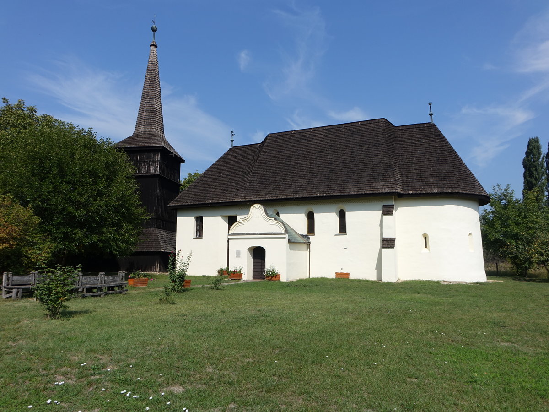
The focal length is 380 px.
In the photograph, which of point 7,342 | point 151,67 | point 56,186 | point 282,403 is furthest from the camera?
point 151,67

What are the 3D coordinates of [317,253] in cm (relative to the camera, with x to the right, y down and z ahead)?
(273, 302, 2428)

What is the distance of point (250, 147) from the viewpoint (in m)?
31.3

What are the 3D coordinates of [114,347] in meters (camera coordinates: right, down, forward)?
(-2.97, 2.61, 7.05)

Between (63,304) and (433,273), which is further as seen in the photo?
(433,273)

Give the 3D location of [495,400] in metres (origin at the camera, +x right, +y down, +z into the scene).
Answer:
(2.90, 2.54, 4.98)

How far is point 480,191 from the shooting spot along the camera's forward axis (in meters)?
22.4

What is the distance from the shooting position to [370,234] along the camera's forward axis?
22922 mm

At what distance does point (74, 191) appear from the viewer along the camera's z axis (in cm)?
2108

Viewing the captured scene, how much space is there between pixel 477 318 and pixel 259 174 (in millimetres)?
19304

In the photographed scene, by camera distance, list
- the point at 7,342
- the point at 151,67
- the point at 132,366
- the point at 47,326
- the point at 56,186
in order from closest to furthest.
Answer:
the point at 132,366 < the point at 7,342 < the point at 47,326 < the point at 56,186 < the point at 151,67

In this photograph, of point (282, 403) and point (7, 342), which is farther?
point (7, 342)

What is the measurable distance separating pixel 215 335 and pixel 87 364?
8.53 ft

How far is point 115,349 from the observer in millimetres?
6949

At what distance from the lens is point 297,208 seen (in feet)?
82.6

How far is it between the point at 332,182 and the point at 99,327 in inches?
703

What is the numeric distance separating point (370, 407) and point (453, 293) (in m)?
13.0

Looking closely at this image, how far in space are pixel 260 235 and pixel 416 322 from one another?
13973mm

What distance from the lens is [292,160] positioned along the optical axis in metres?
27.3

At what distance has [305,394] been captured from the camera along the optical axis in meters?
5.14

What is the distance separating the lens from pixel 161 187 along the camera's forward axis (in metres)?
31.2

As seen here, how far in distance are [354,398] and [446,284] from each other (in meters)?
17.1
